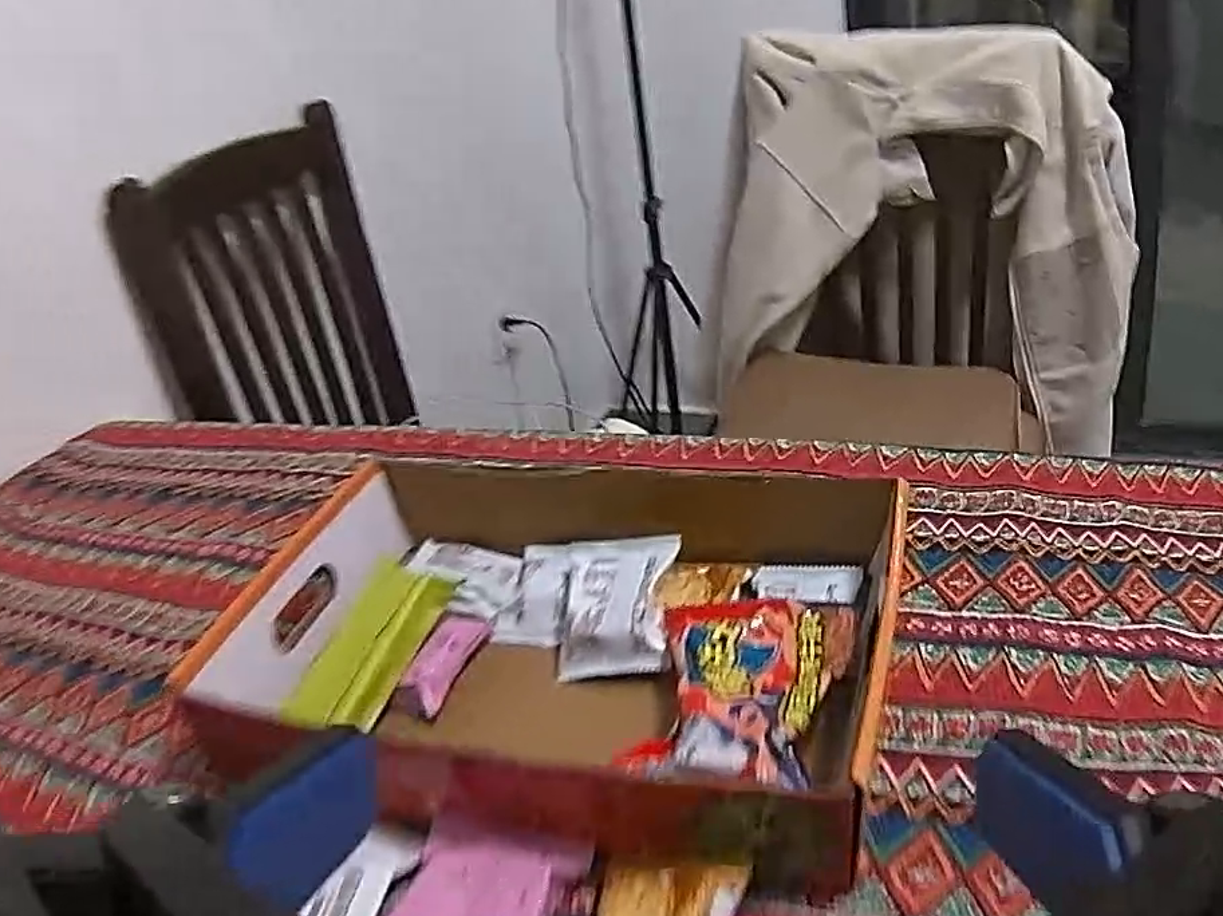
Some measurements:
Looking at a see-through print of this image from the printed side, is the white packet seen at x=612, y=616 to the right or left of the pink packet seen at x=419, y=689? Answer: right
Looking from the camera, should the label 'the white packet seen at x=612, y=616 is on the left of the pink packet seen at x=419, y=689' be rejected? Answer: yes
